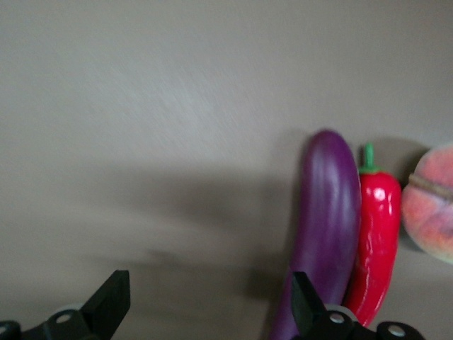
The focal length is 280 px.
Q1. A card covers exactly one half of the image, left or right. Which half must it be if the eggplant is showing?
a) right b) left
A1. b

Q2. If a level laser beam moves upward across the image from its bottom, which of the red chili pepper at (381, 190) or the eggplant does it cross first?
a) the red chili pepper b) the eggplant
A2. b

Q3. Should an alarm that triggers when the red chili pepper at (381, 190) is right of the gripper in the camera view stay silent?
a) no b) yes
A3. a

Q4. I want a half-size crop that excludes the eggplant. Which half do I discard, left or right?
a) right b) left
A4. a

